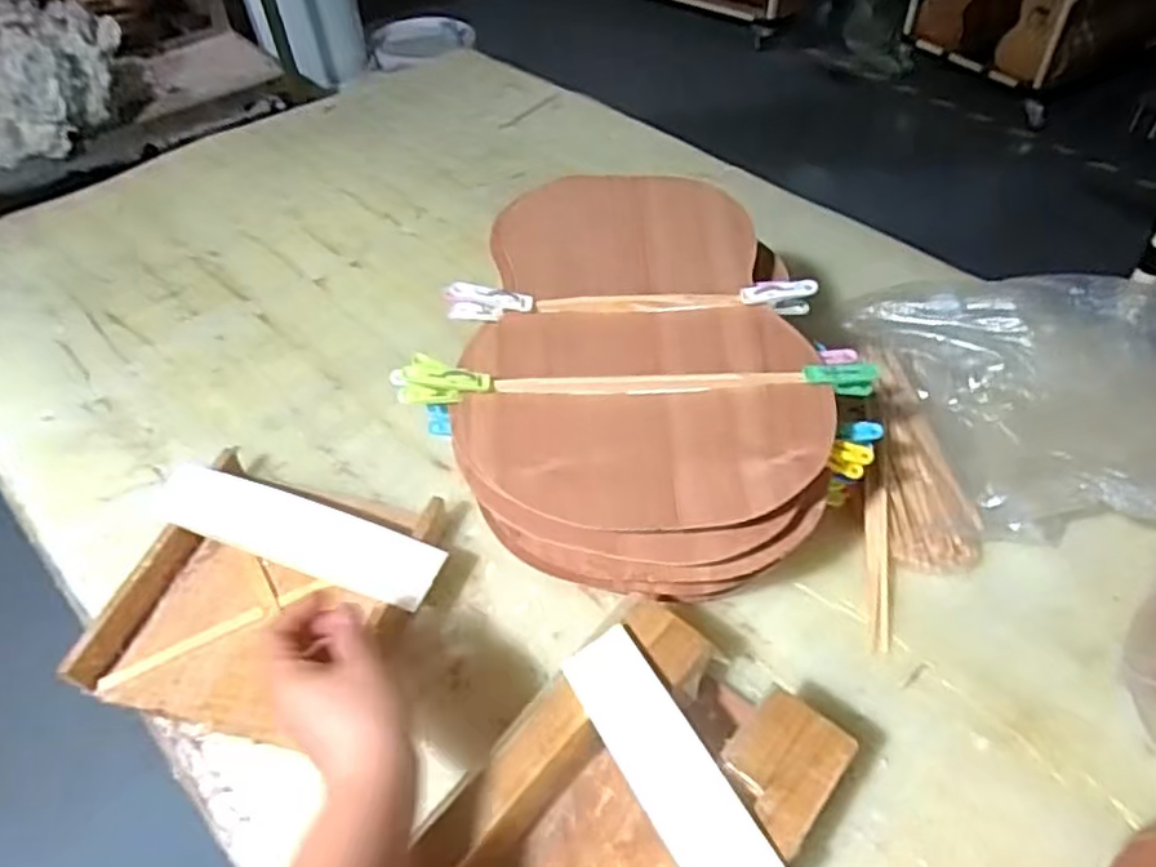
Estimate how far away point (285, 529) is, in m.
0.628
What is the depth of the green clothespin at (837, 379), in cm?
55.7
